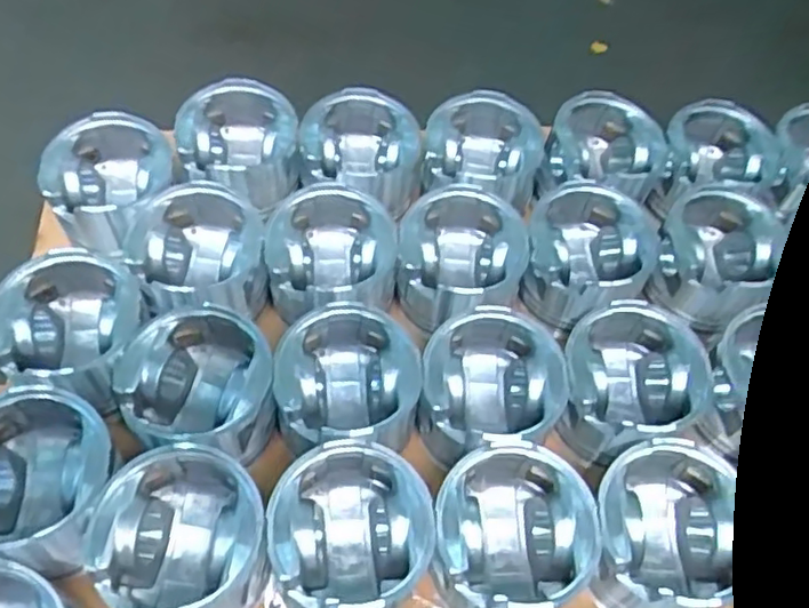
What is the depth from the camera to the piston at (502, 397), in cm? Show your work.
Opposite edges: (449, 318), (449, 469)
Physical size parallel to the image plane ≈ 11.7 cm
Size in the image = 469 - 318 = 151 px
Focal length ≈ 730 px
Depth = focal length × physical size / size in the image = 730 × 11.7 / 151 = 56.6 cm
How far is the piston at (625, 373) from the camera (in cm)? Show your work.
Opposite edges: (612, 302), (611, 461)
Physical size parallel to the image plane ≈ 12.8 cm
Size in the image = √((612 - 611)² + (461 - 302)²) = 159 px
Depth = focal length × physical size / size in the image = 730 × 12.8 / 159 = 58.8 cm
